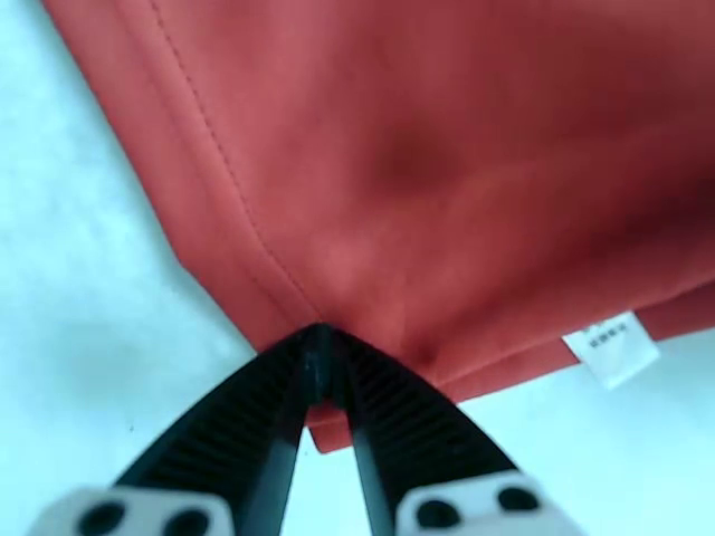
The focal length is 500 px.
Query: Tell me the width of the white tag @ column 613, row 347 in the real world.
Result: Best guess: 1.6 centimetres.
